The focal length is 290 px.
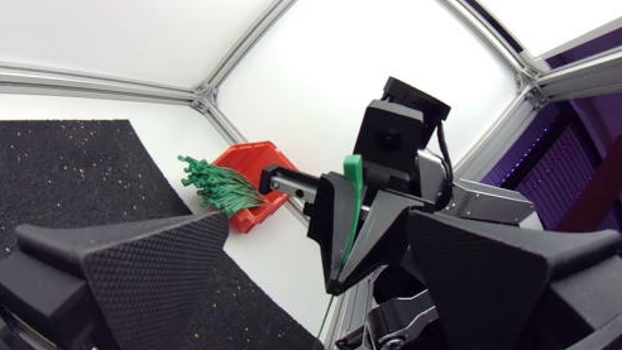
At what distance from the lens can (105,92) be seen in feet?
1.608

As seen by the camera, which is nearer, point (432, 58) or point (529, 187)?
point (432, 58)

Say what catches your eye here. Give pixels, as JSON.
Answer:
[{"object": "red box", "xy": [256, 175]}]

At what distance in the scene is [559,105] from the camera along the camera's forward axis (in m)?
2.030

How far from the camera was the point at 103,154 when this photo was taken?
39.2cm

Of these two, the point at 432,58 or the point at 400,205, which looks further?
the point at 432,58

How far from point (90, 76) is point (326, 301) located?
27.87 inches

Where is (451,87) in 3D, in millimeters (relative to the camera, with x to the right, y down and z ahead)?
(395, -236, 705)

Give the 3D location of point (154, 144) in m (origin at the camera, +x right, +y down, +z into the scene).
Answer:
(-0.336, -0.057, 0.550)

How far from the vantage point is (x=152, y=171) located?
47.5 centimetres

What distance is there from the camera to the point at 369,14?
2.366 feet

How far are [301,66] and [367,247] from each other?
2.452 feet

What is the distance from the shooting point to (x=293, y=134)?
833 mm

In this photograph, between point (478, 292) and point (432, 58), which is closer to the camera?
point (478, 292)

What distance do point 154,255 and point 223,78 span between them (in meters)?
0.877

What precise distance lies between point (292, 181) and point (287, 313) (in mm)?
356

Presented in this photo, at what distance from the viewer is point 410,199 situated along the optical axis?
0.172 meters

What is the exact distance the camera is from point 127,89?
21.25 inches
